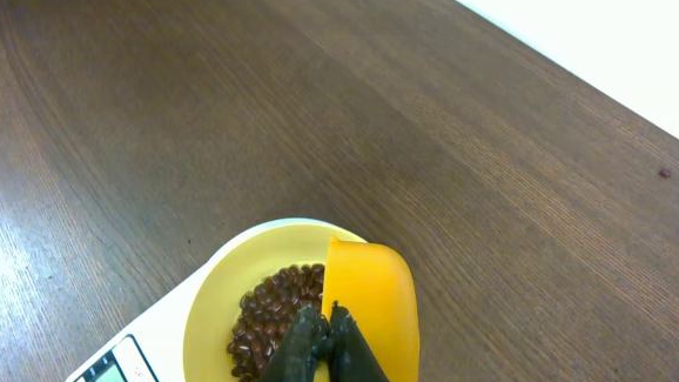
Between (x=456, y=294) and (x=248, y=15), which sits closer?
(x=456, y=294)

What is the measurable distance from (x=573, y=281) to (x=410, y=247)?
0.116 m

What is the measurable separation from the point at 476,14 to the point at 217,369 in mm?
398

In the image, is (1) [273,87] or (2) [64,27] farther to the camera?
(2) [64,27]

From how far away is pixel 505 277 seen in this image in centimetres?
27.9

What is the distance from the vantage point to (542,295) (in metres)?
0.273

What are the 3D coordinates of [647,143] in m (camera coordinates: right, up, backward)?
(0.255, 0.039, -0.320)

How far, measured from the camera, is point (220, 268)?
21.0cm

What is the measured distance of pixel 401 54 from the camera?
379mm

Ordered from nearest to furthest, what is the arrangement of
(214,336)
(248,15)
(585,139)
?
(214,336) < (585,139) < (248,15)

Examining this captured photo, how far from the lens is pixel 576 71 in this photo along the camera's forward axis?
352 mm

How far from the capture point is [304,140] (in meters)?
0.341

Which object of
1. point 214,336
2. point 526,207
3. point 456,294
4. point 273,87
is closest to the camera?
point 214,336

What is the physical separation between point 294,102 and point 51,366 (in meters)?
0.284

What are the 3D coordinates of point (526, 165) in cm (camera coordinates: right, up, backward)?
(15.4, 2.1, -31.8)

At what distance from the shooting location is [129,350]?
251 mm

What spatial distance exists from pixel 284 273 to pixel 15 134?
33.1 cm

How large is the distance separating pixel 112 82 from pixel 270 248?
0.293m

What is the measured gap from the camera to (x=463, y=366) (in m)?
0.256

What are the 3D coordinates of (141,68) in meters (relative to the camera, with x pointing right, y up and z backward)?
(-0.209, 0.129, -0.393)

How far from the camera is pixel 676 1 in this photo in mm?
265

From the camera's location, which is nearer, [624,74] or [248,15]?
[624,74]

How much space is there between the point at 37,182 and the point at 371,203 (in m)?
0.306
